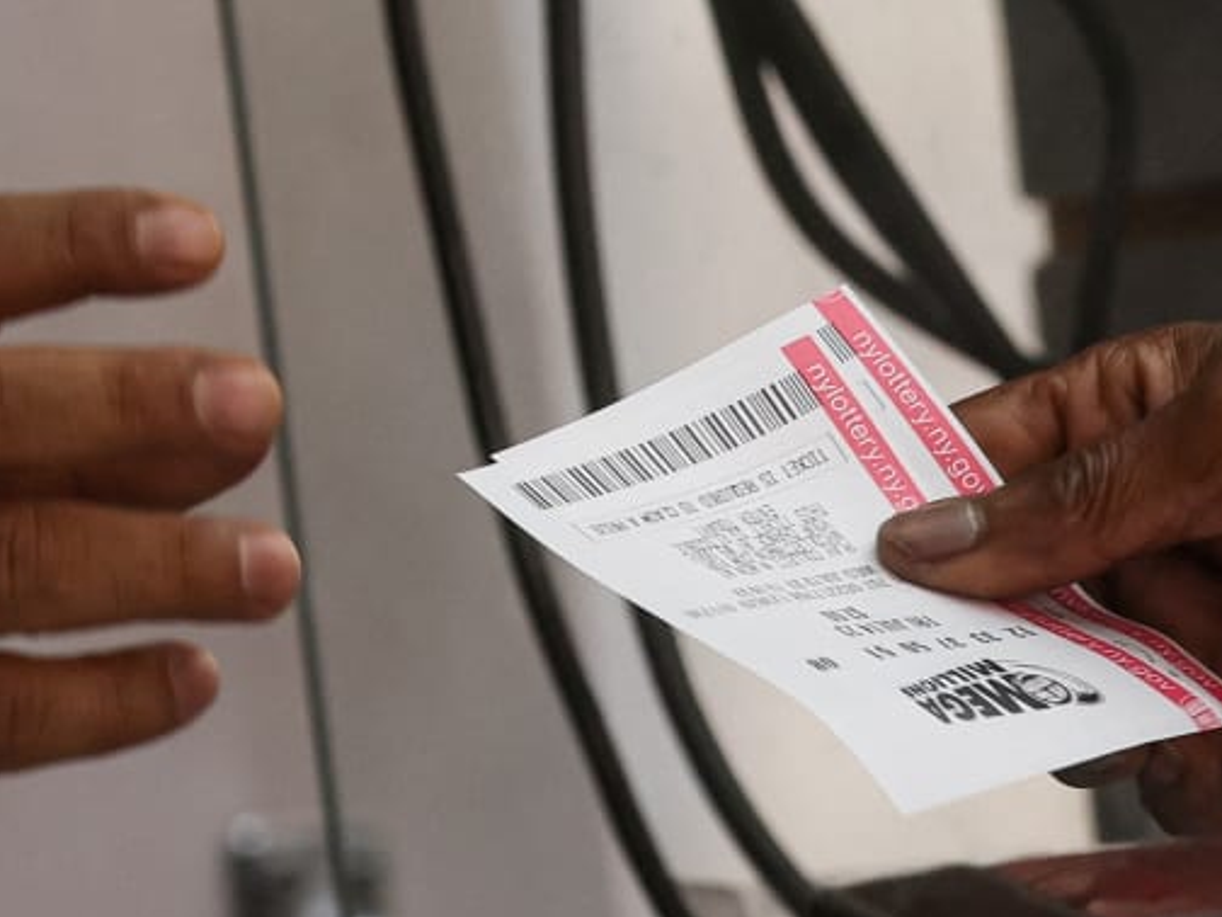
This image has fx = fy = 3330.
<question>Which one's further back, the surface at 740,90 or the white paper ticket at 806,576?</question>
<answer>The surface at 740,90 is the more distant one.</answer>
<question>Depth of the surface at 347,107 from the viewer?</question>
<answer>I'd estimate 872 mm.</answer>
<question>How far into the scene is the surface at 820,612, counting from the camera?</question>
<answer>It's about 620 mm away.</answer>
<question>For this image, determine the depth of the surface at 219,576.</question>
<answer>Close to 615 mm.</answer>
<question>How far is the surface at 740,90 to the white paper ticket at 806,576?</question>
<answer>Just about 294 mm.</answer>
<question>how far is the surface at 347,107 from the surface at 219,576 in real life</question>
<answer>They're about 285 mm apart.</answer>
